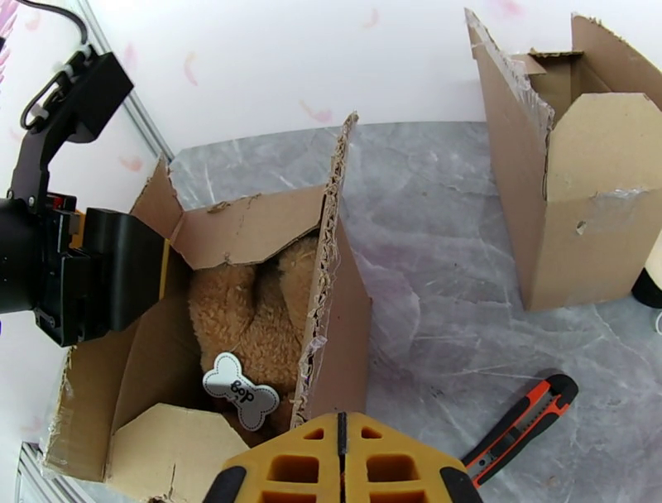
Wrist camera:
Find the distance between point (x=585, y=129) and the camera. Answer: roughly 0.155m
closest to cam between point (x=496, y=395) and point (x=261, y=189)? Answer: point (x=496, y=395)
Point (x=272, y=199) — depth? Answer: roughly 0.243m
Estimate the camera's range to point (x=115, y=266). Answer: roughly 0.142m
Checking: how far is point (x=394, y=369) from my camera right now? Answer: roughly 0.313m
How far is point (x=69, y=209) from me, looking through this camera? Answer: roughly 0.135m
